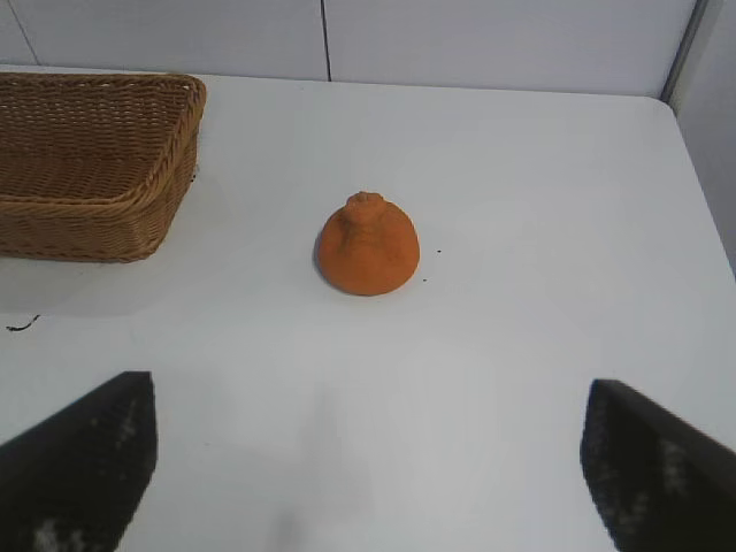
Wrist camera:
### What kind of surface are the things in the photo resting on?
A plain white or light grey tabletop

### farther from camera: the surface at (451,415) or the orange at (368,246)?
the orange at (368,246)

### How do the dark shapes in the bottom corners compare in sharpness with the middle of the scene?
The dark shapes in the bottom corners are blurry, while the middle of the scene is fairly sharp.

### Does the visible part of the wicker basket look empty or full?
It looks empty

